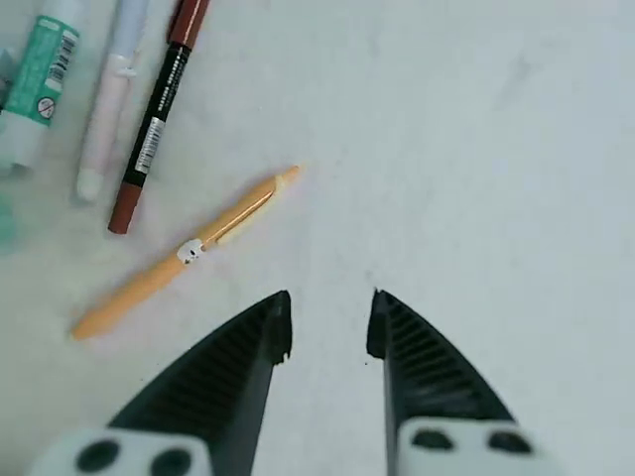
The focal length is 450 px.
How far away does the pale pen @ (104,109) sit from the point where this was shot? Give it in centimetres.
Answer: 24.3 cm.
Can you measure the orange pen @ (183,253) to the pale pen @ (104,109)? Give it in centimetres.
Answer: 8.8 cm.
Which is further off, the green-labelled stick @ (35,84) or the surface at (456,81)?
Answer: The surface at (456,81).
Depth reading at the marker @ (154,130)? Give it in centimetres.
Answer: 24.5 cm.
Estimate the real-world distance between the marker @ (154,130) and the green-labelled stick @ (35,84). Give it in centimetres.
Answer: 5.8 cm.
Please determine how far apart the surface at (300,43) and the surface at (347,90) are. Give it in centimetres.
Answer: 4.0 cm.
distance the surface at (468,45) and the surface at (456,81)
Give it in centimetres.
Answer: 2.7 cm.
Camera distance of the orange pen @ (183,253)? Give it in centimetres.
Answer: 25.4 cm.
